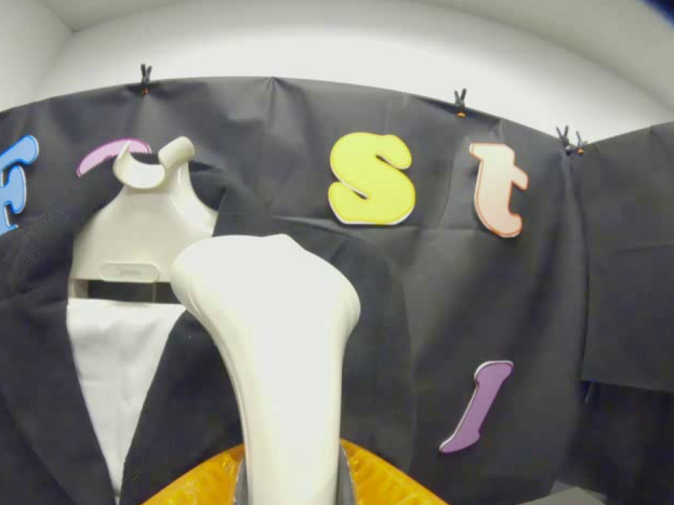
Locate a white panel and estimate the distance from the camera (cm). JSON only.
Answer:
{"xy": [116, 376], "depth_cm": 18.9}

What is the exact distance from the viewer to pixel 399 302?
0.881 feet

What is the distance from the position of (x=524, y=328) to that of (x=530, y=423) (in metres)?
0.319

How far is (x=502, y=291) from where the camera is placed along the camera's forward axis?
2.519ft

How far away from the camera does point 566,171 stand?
0.841 metres

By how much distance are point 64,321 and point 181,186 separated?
148 mm

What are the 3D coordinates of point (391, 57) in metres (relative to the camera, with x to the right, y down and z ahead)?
(0.167, -0.635, 0.817)

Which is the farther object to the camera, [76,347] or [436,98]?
[436,98]

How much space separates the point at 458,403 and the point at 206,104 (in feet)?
3.303

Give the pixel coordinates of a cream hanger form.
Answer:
(143, 220)

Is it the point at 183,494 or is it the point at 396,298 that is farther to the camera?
the point at 396,298

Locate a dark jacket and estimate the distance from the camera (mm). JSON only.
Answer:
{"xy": [29, 387], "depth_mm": 153}

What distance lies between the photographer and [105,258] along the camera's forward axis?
8.70 inches

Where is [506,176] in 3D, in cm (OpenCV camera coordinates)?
(42.7, -23.3, 78.4)

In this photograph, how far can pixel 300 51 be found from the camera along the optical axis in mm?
781

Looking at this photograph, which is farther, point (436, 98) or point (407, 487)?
point (436, 98)

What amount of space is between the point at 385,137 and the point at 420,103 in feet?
0.608

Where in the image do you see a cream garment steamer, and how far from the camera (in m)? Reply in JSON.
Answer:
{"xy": [280, 398], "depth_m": 0.108}

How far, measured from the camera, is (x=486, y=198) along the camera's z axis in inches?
30.21

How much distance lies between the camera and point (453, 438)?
0.727 m

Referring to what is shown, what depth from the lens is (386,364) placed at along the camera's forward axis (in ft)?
0.784
